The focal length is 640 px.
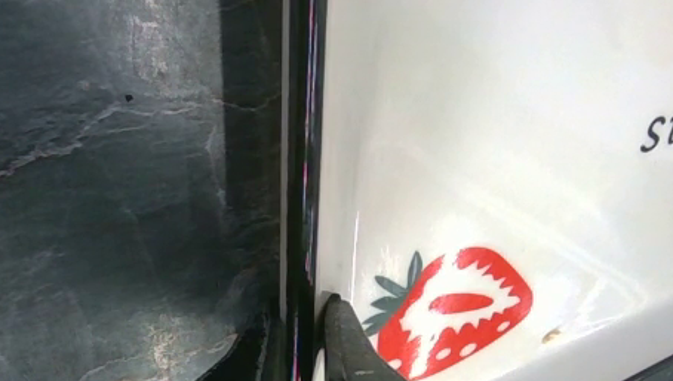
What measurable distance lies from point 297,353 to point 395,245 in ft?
0.115

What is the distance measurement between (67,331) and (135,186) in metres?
0.033

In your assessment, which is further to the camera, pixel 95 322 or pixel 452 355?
pixel 452 355

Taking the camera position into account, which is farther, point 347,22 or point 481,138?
point 481,138

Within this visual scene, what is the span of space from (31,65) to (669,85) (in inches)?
6.51

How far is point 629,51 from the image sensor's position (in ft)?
0.555

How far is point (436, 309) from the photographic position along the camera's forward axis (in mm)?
177

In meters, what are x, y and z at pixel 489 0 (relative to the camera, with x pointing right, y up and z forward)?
(0.032, 0.039, 0.138)

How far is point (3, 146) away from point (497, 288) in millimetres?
138

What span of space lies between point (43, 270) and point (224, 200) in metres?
0.036

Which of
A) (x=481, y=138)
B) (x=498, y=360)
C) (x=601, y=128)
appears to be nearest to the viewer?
(x=481, y=138)

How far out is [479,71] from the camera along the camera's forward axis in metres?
0.145

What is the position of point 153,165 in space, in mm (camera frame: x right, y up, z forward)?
(-33, 4, 116)

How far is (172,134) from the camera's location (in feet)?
0.379

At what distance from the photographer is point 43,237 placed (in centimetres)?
11.1

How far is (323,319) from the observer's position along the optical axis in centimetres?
14.8

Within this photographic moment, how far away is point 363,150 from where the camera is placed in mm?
138

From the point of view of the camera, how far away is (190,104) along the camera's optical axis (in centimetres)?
11.5

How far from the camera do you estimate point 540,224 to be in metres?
0.185

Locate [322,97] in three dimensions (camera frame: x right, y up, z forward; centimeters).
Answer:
(-0.3, 1.8, 12.6)

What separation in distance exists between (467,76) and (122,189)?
0.254ft

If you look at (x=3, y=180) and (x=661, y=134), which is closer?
(x=3, y=180)

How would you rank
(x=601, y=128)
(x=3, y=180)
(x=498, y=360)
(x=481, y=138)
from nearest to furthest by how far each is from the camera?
(x=3, y=180)
(x=481, y=138)
(x=601, y=128)
(x=498, y=360)
